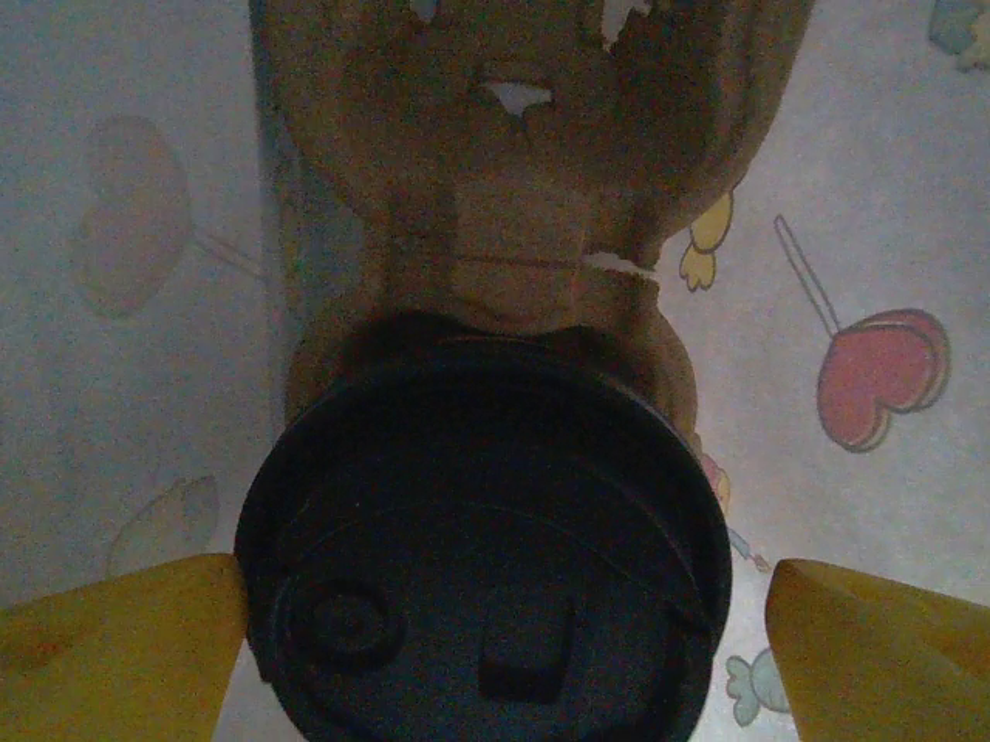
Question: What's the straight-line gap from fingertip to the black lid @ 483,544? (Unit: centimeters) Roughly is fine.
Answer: The gap is 2 cm.

